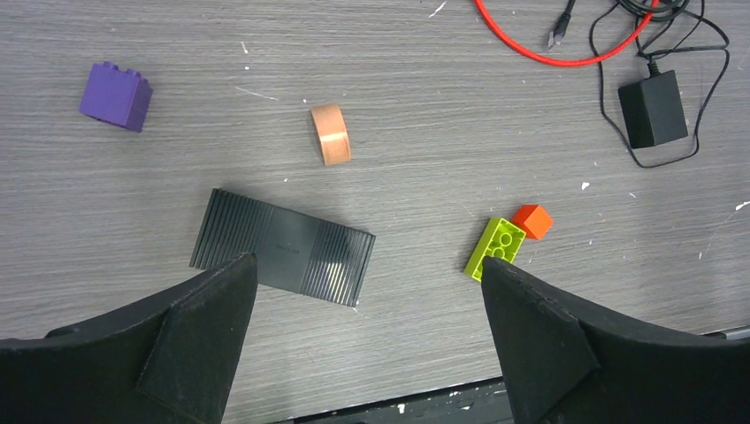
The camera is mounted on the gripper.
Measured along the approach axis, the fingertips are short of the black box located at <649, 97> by two hundred sixty-two millimetres.
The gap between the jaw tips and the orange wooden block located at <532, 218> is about two hundred seventy-one millimetres.
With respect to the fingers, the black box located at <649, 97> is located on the right.
